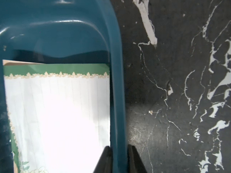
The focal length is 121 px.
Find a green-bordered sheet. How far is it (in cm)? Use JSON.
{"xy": [57, 113], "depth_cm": 12.4}
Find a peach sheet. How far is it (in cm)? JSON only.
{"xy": [9, 64], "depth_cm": 11.8}
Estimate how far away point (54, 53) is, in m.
0.126
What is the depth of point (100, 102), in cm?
11.9
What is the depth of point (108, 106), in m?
0.118
